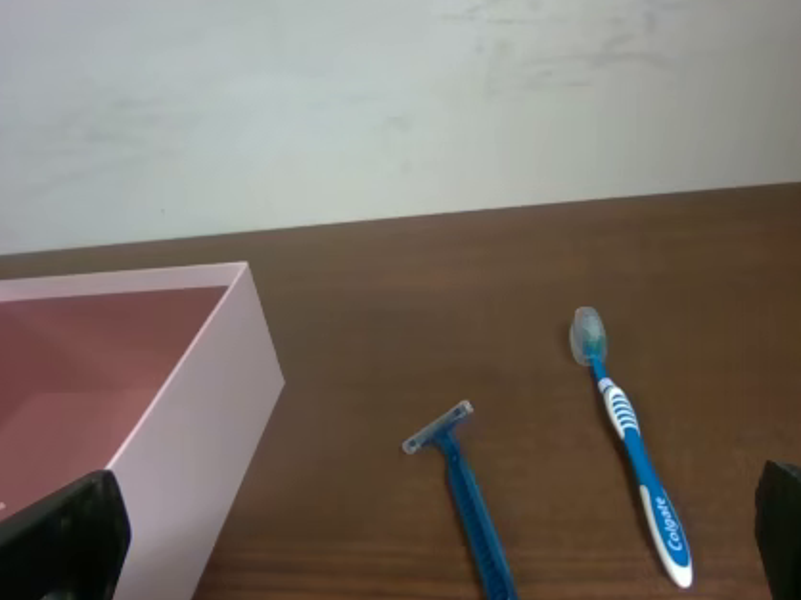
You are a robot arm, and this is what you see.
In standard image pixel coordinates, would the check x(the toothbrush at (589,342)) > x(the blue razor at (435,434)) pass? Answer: yes
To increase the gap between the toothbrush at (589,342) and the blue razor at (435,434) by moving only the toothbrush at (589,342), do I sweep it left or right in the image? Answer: right
